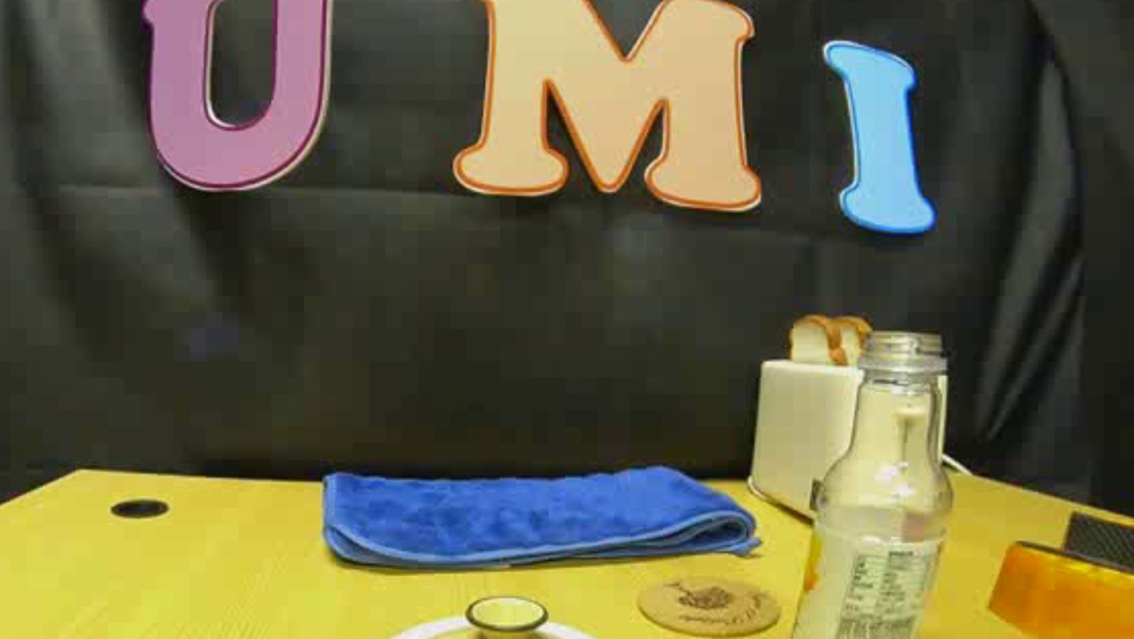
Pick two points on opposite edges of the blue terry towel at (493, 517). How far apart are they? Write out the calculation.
True size ≈ 31.4 cm
Endpoints: (325, 522), (745, 512)
Size in pixels = √((745 - 325)² + (522 - 512)²) = 420 px
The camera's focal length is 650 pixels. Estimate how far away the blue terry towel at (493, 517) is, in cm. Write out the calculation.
Depth = focal length × true size / size in pixels = 650 × 31.4 / 420 = 48.6 cm
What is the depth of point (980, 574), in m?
0.374
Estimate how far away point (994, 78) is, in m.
0.665
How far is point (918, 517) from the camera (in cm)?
21.0
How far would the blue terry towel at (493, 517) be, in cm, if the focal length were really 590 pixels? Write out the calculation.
Depth = focal length × true size / size in pixels = 590 × 31.4 / 420 = 44.1 cm
